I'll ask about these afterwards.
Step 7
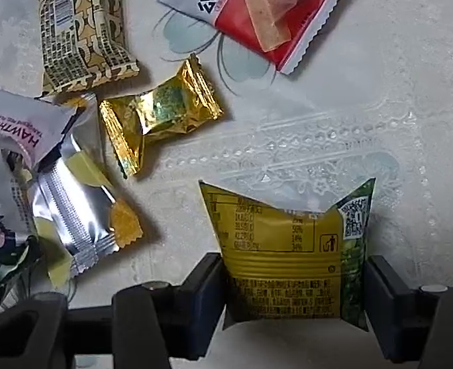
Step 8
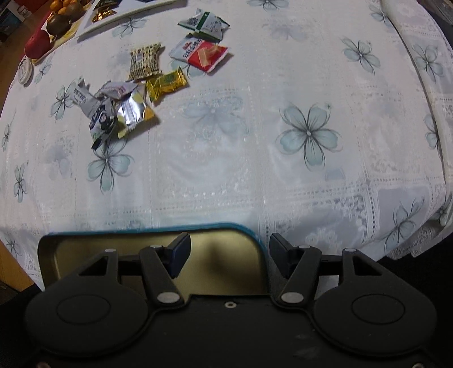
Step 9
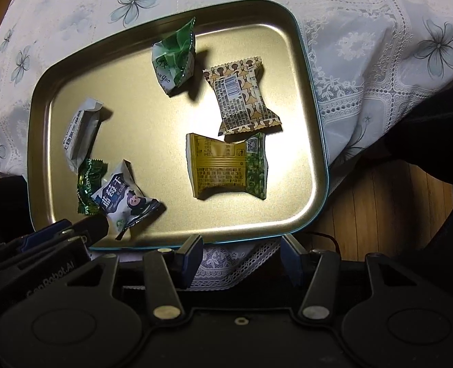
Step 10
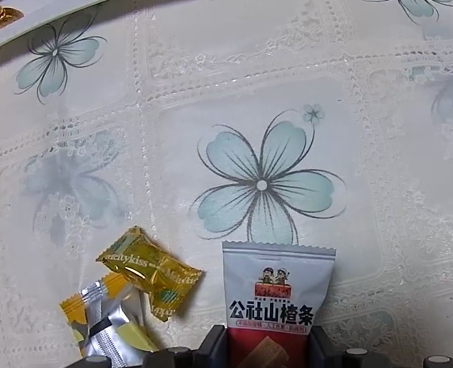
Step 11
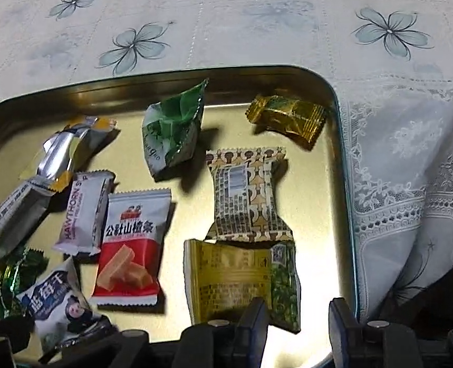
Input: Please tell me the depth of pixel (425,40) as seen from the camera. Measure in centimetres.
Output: It's roughly 31.9 cm from the lens.
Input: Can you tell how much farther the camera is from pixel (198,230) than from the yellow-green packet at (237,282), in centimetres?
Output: 4.8 cm more distance.
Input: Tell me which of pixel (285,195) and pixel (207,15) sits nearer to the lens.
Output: Pixel (285,195), I think.
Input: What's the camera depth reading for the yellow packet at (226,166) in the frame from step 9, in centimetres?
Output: 19.1 cm.
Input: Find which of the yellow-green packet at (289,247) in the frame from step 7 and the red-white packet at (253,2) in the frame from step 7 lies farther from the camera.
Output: The farther one is the red-white packet.
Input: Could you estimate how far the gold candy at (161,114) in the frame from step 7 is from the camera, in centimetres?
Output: 19.6 cm.
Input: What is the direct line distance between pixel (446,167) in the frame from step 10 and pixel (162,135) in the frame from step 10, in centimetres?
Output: It's about 16.3 cm.
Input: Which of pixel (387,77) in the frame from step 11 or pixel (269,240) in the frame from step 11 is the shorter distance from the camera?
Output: Pixel (269,240) in the frame from step 11 is closer to the camera.
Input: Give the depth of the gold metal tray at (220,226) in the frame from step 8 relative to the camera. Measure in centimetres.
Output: It's 21.0 cm away.
